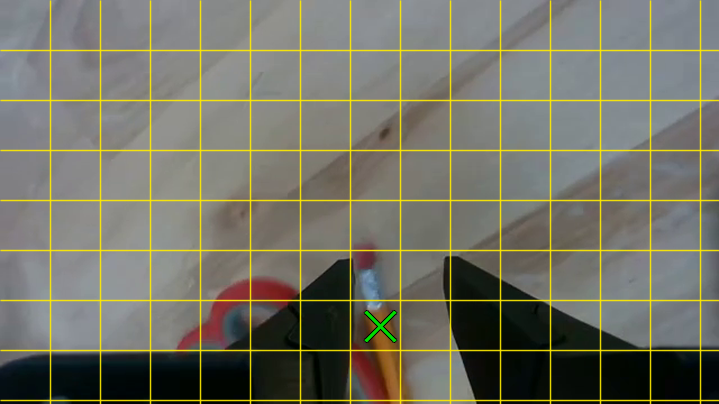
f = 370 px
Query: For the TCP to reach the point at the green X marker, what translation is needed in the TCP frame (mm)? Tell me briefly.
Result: Looks like 4 mm left, 26 mm down and 6 mm forward.
